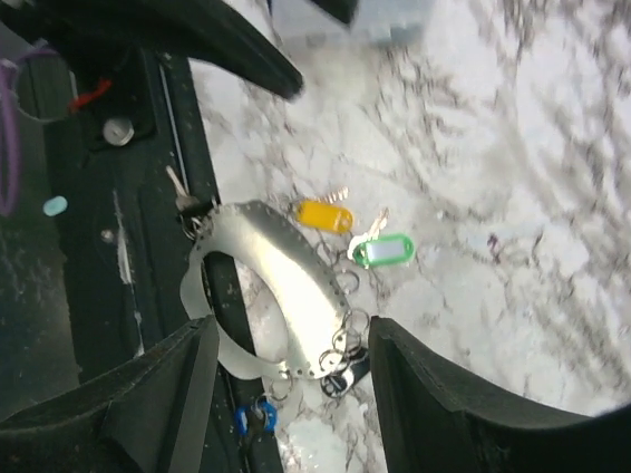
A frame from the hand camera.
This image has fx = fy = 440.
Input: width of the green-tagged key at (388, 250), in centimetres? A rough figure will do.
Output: 2 centimetres
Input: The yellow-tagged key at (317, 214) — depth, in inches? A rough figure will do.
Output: 15 inches
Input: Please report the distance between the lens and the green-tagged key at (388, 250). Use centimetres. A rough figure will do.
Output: 36 centimetres
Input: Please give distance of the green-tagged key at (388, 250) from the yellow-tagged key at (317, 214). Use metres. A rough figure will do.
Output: 0.07 metres
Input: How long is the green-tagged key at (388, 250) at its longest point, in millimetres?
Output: 51 millimetres
